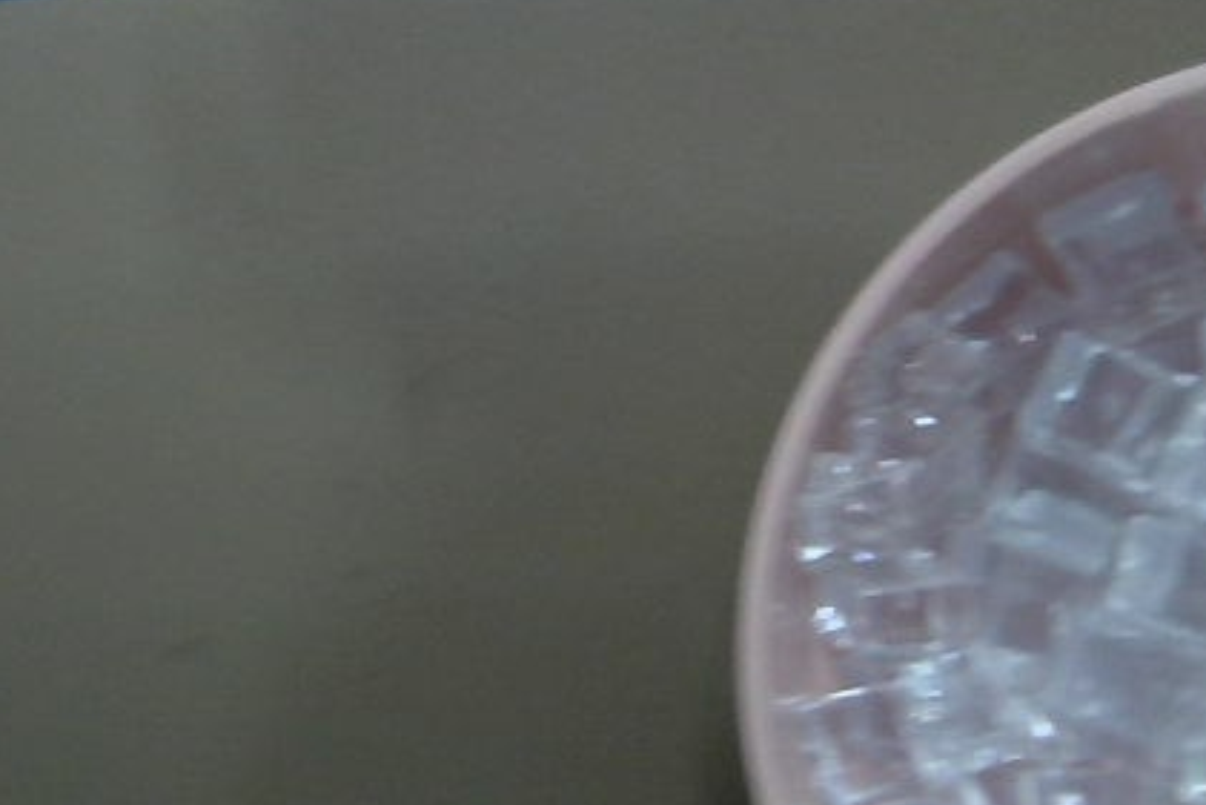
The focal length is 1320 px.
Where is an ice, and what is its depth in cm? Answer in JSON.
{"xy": [1184, 571], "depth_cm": 24.3}
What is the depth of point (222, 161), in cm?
33.0
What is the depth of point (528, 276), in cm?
31.9
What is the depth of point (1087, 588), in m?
0.249
